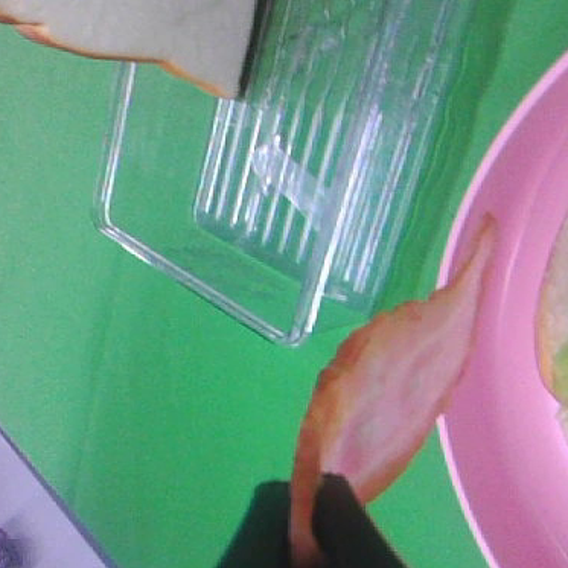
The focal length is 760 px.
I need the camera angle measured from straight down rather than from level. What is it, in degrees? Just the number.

44

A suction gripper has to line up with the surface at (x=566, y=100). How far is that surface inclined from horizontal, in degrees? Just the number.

69

